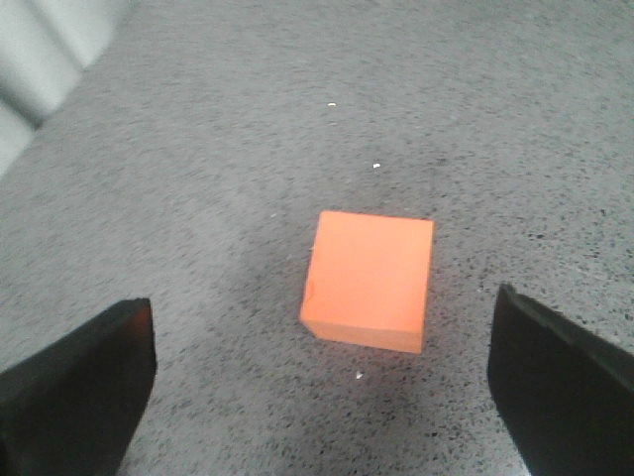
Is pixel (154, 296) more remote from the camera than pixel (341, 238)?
Yes
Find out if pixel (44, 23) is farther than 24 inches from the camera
No
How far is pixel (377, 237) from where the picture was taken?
About 10.0 inches
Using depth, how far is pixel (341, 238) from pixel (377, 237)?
About 0.8 inches
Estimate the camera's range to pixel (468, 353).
About 11.0 inches
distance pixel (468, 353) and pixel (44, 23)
About 15.8 inches
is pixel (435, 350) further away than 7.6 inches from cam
Yes
